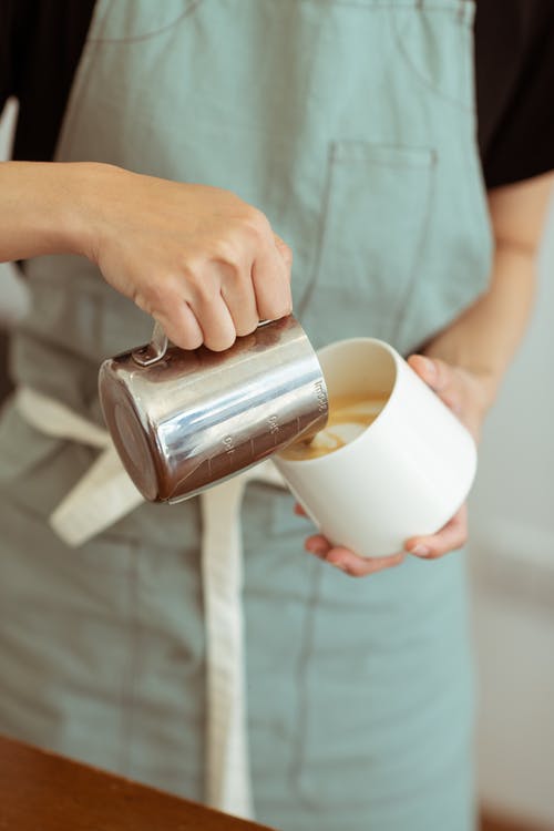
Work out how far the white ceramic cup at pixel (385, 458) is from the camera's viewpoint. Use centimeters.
I'd estimate 70.9 cm.

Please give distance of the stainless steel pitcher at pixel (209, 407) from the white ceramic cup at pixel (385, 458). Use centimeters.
Estimated: 9.1 cm.

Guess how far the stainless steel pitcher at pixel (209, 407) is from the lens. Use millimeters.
I'd estimate 662 mm.

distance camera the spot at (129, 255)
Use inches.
Estimated at 25.8 in.

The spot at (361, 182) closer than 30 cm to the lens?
no

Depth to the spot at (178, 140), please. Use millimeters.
It's 798 mm away.

